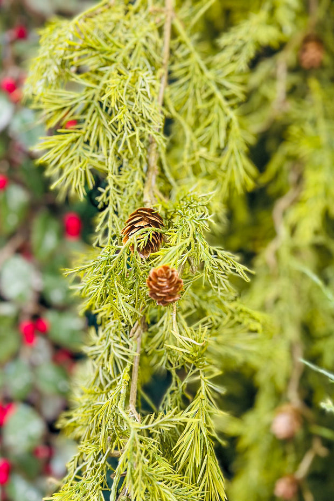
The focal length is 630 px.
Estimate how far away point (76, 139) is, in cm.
38.4
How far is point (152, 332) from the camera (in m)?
0.375
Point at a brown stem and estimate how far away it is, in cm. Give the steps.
Location: (135, 368)
Edge pixels: (137, 421), (143, 316)
Apparent size = sqrt((143 - 137)^2 + (421 - 316)^2) = 105 px
Physical size: about 5.7 cm
Depth = focal length * physical size / apparent size = 630 * 5.7 / 105 = 34.2 cm
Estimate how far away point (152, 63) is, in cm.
40.7
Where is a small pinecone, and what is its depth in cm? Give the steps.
Location: (140, 223)
Edge pixels: (141, 207), (146, 257)
Apparent size = sqrt((146 - 141)^2 + (257 - 207)^2) = 50 px
Physical size: about 2.7 cm
Depth = focal length * physical size / apparent size = 630 * 2.7 / 50 = 34.0 cm
